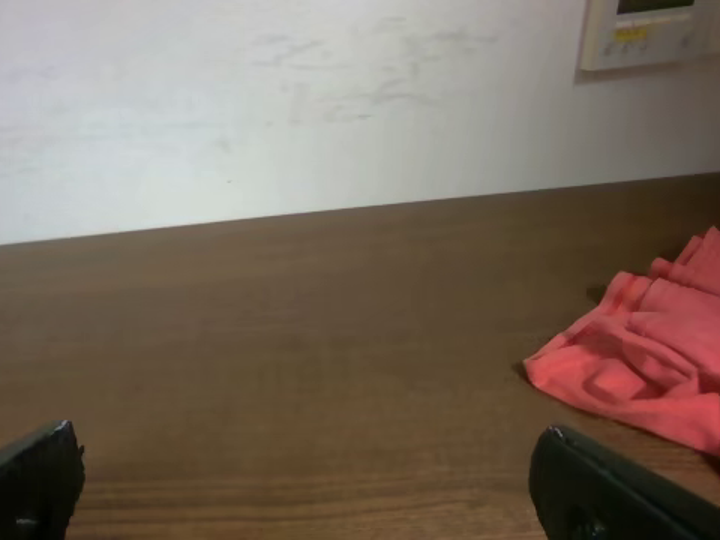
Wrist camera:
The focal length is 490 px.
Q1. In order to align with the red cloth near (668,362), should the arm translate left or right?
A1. right

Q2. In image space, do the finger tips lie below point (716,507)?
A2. no

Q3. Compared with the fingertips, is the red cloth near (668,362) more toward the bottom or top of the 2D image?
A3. top

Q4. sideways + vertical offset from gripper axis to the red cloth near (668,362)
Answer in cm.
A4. 23.7 centimeters right; 11.7 centimeters down

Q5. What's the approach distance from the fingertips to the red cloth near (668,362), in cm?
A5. 19.3 centimeters

